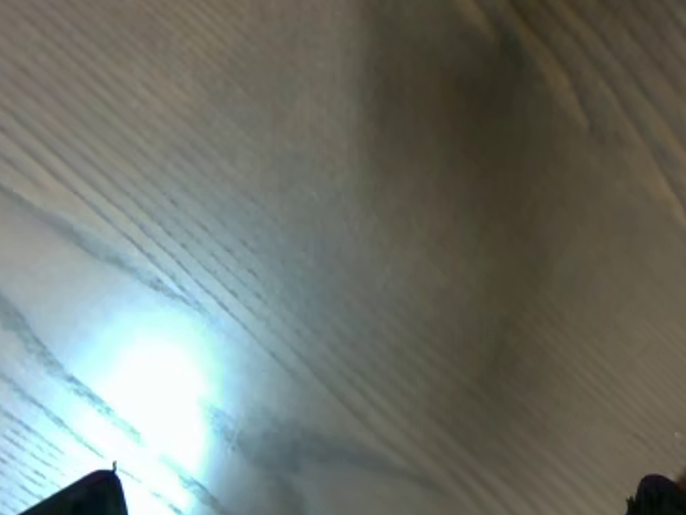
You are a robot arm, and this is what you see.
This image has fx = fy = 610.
**Depth to the spot at 459,198, please.
[A] 2.218 meters
[B] 1.126 meters
[C] 0.572 meters
[D] 0.290 meters**
[D] 0.290 meters

**Find the depth of the spot at 250,130.
[A] 0.282 meters
[B] 0.129 meters**
[A] 0.282 meters

**I need to know: is the spot at 87,241 over 0.6 meters from the camera?
[A] No
[B] Yes**
[A] No

**Given 0.53 meters, is the spot at 72,386 nearer the camera than that?
[A] Yes
[B] No**
[A] Yes

**Distance of the spot at 149,337 from the lens?
[A] 0.616 meters
[B] 0.289 meters**
[B] 0.289 meters

